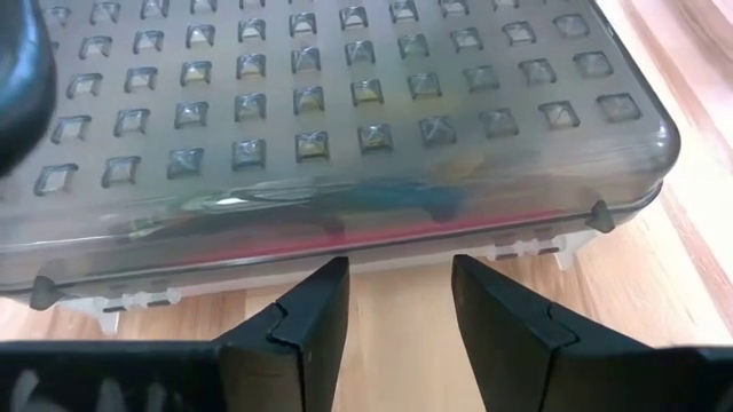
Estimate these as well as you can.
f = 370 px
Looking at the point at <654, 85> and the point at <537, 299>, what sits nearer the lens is the point at <537, 299>.
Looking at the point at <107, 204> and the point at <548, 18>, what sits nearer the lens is the point at <107, 204>.
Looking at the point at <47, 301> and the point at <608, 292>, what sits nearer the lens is the point at <47, 301>.
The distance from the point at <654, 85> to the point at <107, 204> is 24 cm.
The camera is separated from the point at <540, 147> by 10 cm.
